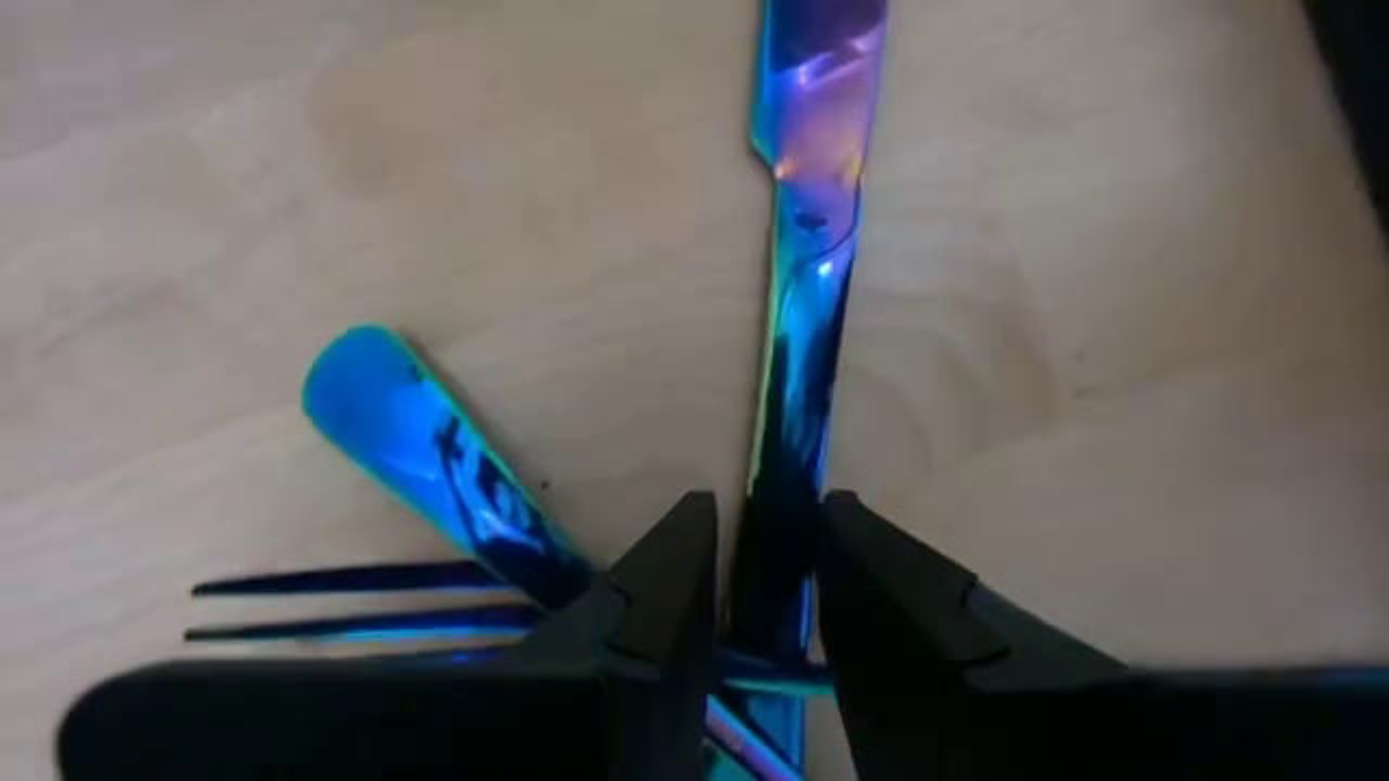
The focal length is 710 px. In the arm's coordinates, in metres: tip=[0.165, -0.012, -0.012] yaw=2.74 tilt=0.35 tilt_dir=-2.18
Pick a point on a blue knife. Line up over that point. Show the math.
Blue knife: at (801, 326)
Spot straight below the gripper: (764, 512)
Gap right in the image ~ 0.004 m
Gap up in the image ~ 0.028 m
Image right, in the arm's axes = (cos(yaw), sin(yaw)) = (cos(2.74), sin(2.74)) = (-0.920, 0.391)
Image up, in the arm's axes = (-sin(yaw), cos(yaw)) = (-0.391, -0.920)
Move = gap right * image right + gap up * image up = 0.004 * (-0.920, 0.391) + 0.028 * (-0.391, -0.920) = (-0.015, -0.024) m
New position = tip + move = (0.165, -0.012) + (-0.015, -0.024) = (0.150, -0.036) m
Length of the move = sqrt((-0.015)**2 + (-0.024)**2) = 0.028 m
Already lined up (within 0.02 m)? 0.028 >= 0.02, so no
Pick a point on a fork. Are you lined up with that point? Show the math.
Fork: at (437, 465)
Spot straight below the gripper: (764, 512)
Gap right in the image ~ -0.047 m
Gap up in the image ~ 0.008 m
Image right, in the arm's axes = (cos(yaw), sin(yaw)) = (cos(2.74), sin(2.74)) = (-0.920, 0.391)
Image up, in the arm's axes = (-sin(yaw), cos(yaw)) = (-0.391, -0.920)
Move = gap right * image right + gap up * image up = -0.047 * (-0.920, 0.391) + 0.008 * (-0.391, -0.920) = (0.040, -0.026) m
New position = tip + move = (0.165, -0.012) + (0.040, -0.026) = (0.205, -0.038) m
Length of the move = sqrt(0.040**2 + (-0.026)**2) = 0.048 m
Lined up (within 0.02 m)? 0.048 >= 0.02, so no
